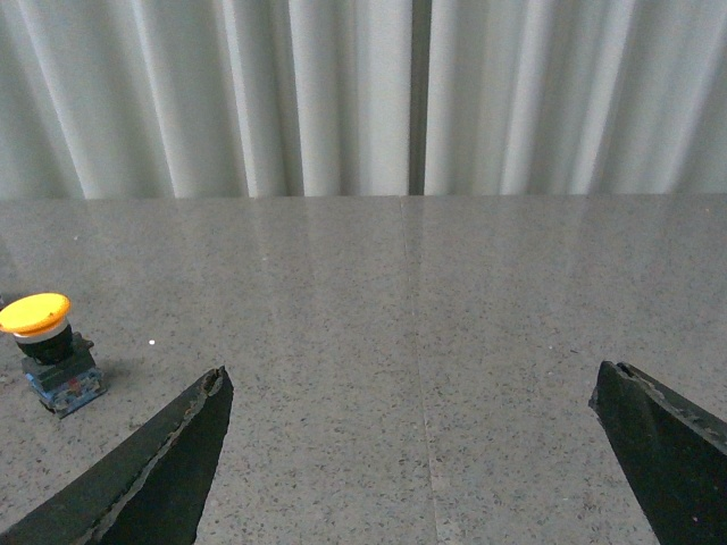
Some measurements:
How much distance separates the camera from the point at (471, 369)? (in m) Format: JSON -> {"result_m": 0.342}
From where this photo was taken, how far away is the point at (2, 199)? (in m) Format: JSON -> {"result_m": 0.696}
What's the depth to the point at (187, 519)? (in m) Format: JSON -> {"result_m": 0.081}
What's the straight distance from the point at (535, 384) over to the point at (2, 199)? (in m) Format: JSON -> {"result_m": 0.803}
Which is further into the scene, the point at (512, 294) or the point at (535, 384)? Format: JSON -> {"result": "point at (512, 294)"}
